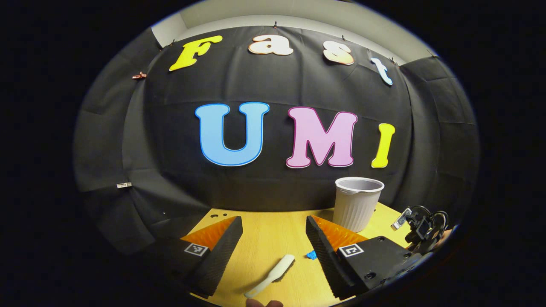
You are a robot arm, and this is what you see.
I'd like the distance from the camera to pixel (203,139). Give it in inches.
Pixel (203,139) sits about 20.9 in away.
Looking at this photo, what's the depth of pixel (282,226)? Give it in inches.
Around 22.5 in.
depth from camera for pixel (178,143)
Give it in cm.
Roughly 53.1 cm from the viewpoint.
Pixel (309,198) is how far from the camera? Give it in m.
About 0.661 m from the camera.
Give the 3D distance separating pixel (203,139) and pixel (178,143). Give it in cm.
approx 15.1 cm
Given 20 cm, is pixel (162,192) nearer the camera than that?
No.
